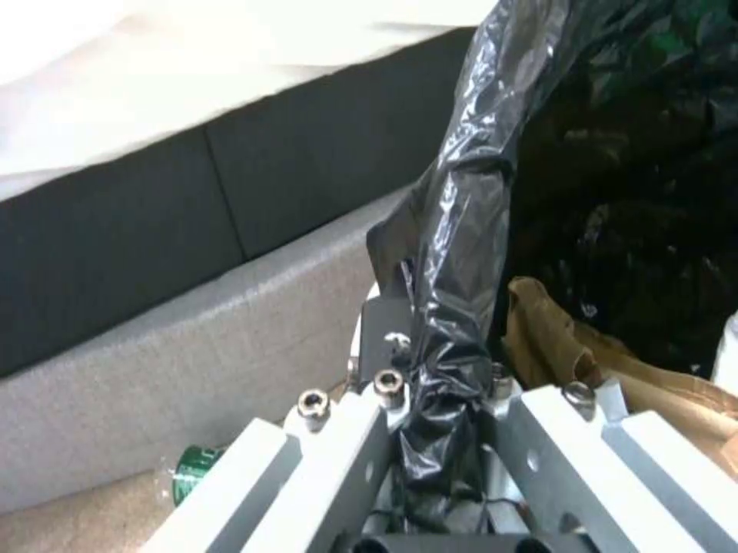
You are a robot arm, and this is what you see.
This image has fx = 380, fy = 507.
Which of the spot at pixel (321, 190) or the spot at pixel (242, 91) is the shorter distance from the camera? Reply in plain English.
Of the spot at pixel (321, 190) and the spot at pixel (242, 91), the camera is closer to the spot at pixel (242, 91).
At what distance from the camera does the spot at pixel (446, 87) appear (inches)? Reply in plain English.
The depth of the spot at pixel (446, 87) is 17.3 in.
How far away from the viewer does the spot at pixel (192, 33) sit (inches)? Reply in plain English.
The distance from the camera to the spot at pixel (192, 33) comes out to 11.3 in.
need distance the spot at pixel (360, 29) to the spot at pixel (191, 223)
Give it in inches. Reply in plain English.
From the spot at pixel (360, 29) to the spot at pixel (191, 223) it is 8.8 in.
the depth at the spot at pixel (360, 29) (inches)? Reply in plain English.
The scene depth at the spot at pixel (360, 29) is 13.7 in.
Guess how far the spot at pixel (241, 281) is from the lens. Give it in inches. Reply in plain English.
The estimated depth of the spot at pixel (241, 281) from the camera is 16.9 in.
